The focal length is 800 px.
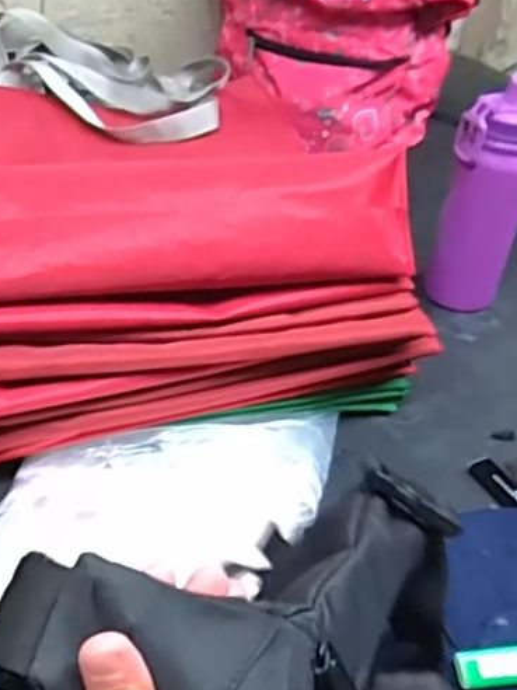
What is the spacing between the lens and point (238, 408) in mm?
667

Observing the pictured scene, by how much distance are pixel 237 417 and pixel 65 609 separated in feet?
1.370

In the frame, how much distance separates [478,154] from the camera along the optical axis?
793 millimetres

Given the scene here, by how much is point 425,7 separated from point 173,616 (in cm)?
98.9

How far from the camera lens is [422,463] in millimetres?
683

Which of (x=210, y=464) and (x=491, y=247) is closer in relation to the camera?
(x=210, y=464)

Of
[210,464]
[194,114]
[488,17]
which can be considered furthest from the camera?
[488,17]

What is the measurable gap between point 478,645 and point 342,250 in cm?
30.9

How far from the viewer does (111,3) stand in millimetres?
1185

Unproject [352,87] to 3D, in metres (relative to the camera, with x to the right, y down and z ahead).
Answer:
(0.124, -0.341, 1.096)

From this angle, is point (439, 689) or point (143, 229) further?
point (143, 229)

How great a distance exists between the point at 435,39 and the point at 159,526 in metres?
0.811

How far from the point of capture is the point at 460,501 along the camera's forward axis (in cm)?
66.3

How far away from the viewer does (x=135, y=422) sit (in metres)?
0.627

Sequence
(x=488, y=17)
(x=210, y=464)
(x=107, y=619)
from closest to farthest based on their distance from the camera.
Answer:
1. (x=107, y=619)
2. (x=210, y=464)
3. (x=488, y=17)

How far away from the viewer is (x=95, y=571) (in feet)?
0.855

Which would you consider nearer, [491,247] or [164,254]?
[164,254]

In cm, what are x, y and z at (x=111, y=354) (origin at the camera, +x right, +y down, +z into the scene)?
(-11.0, 0.7, 59.8)

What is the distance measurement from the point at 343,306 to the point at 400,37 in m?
0.551

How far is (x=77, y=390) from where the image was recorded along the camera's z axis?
595 mm

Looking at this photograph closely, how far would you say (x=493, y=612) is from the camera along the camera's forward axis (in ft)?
1.843

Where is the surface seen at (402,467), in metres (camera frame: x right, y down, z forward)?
(0.121, 0.104, 0.678)

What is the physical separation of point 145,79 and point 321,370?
43.1cm
